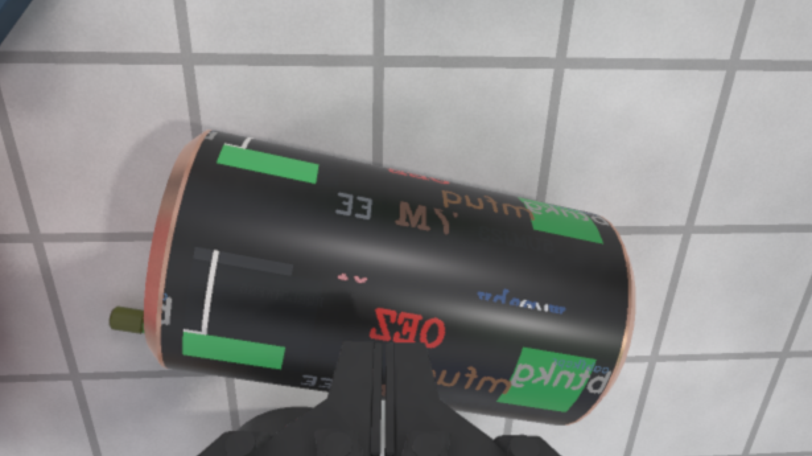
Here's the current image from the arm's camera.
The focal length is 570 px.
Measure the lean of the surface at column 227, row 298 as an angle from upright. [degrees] 78
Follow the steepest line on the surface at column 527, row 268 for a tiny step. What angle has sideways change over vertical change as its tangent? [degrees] 47
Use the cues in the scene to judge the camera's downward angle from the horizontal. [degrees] 67
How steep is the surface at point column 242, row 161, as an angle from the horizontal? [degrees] 71
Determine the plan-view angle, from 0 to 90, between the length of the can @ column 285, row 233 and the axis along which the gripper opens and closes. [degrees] 13
